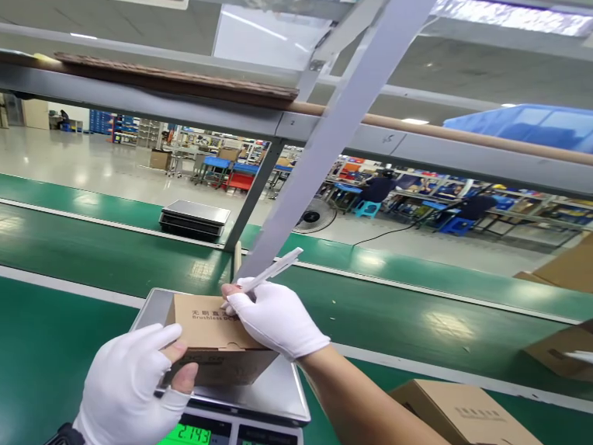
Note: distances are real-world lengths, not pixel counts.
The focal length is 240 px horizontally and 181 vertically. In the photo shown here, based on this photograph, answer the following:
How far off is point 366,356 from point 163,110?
795 millimetres

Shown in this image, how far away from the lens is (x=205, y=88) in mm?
325

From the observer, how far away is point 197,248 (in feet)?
2.786

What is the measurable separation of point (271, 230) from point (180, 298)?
20.1 cm

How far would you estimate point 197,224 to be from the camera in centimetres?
89.5

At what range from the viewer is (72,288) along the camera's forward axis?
424 millimetres

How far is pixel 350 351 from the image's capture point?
2.156 feet

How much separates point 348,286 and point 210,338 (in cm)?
82.7

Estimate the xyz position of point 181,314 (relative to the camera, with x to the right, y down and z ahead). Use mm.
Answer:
(-130, 147, 259)

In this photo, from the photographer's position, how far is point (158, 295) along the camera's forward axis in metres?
0.389

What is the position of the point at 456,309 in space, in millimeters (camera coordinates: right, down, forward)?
(517, 414, 1133)

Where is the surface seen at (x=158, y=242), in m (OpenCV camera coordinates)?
(-0.466, 0.089, 0.759)

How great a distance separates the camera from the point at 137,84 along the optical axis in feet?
0.980

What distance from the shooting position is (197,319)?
0.262m

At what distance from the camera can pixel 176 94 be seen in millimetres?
319

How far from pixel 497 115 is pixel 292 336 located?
0.534 metres
